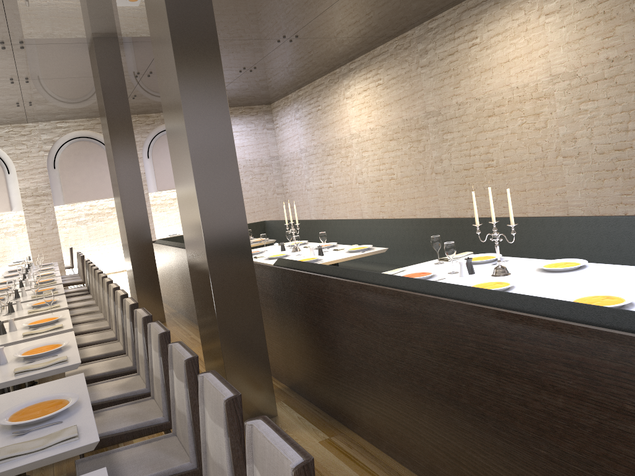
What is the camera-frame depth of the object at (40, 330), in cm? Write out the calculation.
Edge pixels: (22, 334), (63, 326)
Real span across the view: about 31.7 cm
Apparent span = sqrt((63 - 22)^2 + (334 - 326)^2) = 42 px
Focal length: about 550 px
Distance from the camera = focal length * real span / apparent span = 550 * 31.7 / 42 = 415.1 cm
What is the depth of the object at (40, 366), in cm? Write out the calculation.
Edge pixels: (13, 371), (67, 358)
Real span across the view: about 32.0 cm
Apparent span = sqrt((67 - 13)^2 + (371 - 358)^2) = 56 px
Distance from the camera = focal length * real span / apparent span = 550 * 32.0 / 56 = 314.3 cm
